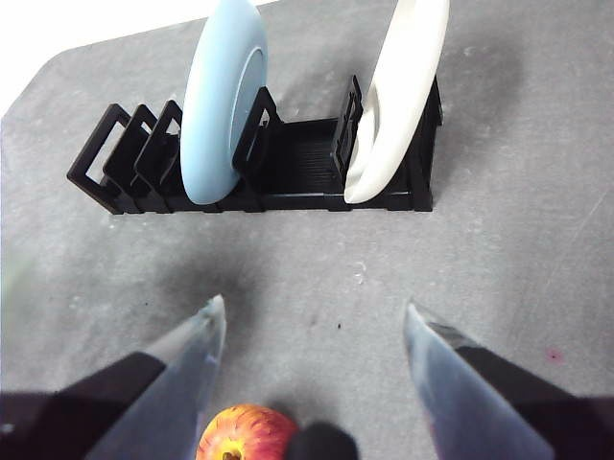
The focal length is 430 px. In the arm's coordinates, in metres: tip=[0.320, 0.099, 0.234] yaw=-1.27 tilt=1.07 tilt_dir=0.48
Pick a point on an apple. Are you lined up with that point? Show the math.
Apple: pixel (246, 431)
Going straight down, the gripper lands at: (412, 456)
Error right in the image ≈ -0.099 m
Error up in the image ≈ 0.009 m
Image right, in the arm's axes = (cos(yaw), sin(yaw)) = (cos(-1.27), sin(-1.27)) = (0.296, -0.955)
Image up, in the arm's axes = (-sin(yaw), cos(yaw)) = (0.955, 0.296)
Move = error right × image right + error up × image up = -0.099 × (0.296, -0.955) + 0.009 × (0.955, 0.296) = (-0.021, 0.097) m
Goal = tip + move = (0.320, 0.099) + (-0.021, 0.097) = (0.299, 0.196) m
Distance to move = √((-0.021)² + 0.097²) = 0.099 m
Lined up (within 0.02 m)? 0.099 ≥ 0.02, so no
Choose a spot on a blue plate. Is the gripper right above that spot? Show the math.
Blue plate: pixel (231, 57)
Going straight down, the gripper lands at: (412, 456)
Error right in the image ≈ -0.084 m
Error up in the image ≈ 0.260 m
Image right, in the arm's axes = (cos(yaw), sin(yaw)) = (cos(-1.27), sin(-1.27)) = (0.296, -0.955)
Image up, in the arm's axes = (-sin(yaw), cos(yaw)) = (0.955, 0.296)
Move = error right × image right + error up × image up = -0.084 × (0.296, -0.955) + 0.260 × (0.955, 0.296) = (0.223, 0.157) m
Goal = tip + move = (0.320, 0.099) + (0.223, 0.157) = (0.543, 0.256) m
Distance to move = √(0.223² + 0.157²) = 0.273 m
Lined up (within 0.02 m)? 0.273 ≥ 0.02, so no
